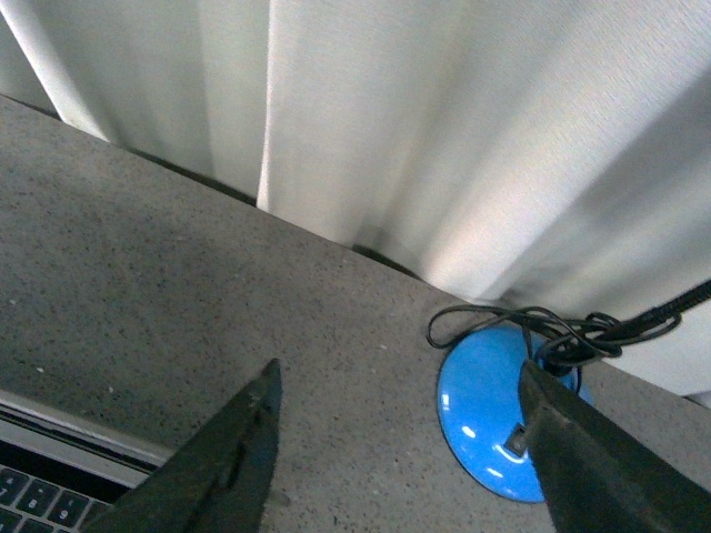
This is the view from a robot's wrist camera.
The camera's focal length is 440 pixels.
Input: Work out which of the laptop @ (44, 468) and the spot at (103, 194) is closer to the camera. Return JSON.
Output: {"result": "laptop @ (44, 468)"}
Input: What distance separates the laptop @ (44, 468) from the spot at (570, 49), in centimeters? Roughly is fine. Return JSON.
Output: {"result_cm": 38}
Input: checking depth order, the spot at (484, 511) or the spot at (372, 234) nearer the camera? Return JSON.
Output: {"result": "spot at (484, 511)"}
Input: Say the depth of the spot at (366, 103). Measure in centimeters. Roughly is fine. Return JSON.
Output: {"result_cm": 27}
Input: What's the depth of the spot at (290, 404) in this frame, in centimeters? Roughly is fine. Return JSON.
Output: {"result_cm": 33}
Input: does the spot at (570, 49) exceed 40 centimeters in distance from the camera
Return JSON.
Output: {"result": false}
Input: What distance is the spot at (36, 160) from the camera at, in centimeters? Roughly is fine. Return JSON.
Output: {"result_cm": 37}
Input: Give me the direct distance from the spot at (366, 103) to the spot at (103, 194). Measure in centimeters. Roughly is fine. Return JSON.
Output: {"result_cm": 25}
